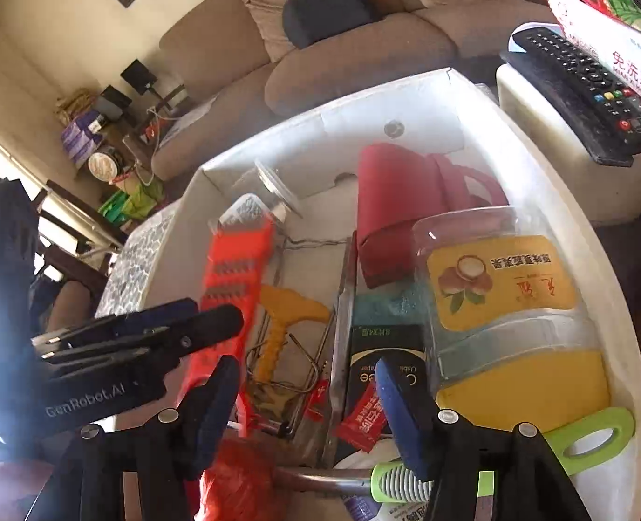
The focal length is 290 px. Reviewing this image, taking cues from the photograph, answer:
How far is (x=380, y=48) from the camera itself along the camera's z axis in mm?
665

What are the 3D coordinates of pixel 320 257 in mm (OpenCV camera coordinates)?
(0, -3, 280)

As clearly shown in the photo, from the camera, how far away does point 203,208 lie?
1.049ft

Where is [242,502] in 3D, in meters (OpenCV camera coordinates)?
(-0.047, 0.150, 0.127)

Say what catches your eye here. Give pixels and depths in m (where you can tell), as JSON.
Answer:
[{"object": "grater", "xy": [230, 277]}, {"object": "small red sachet", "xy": [360, 417], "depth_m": 0.149}, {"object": "remote", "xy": [584, 91]}, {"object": "green-handled brush", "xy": [593, 436]}, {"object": "black carton", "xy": [384, 347], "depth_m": 0.173}, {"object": "yellow label", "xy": [500, 301], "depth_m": 0.110}]

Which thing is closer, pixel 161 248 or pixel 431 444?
pixel 431 444

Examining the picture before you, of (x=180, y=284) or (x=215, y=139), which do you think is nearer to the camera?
(x=180, y=284)

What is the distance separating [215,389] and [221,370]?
0.43 inches

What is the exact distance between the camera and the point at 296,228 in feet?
1.048

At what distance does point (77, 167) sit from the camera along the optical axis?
1341 millimetres

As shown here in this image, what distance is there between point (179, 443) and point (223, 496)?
106 mm

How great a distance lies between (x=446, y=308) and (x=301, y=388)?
0.139 m

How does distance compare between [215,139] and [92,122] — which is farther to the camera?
[92,122]

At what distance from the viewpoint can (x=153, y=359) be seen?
0.098m

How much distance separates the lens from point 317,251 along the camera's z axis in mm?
286

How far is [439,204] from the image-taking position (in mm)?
195

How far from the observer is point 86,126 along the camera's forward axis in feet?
3.965

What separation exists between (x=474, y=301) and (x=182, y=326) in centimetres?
13.2
